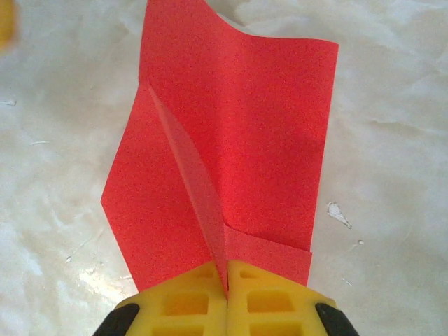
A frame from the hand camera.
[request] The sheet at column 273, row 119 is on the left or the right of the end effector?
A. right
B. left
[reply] A
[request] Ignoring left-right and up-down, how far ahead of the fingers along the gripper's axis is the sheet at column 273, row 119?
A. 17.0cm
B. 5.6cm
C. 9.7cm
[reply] B
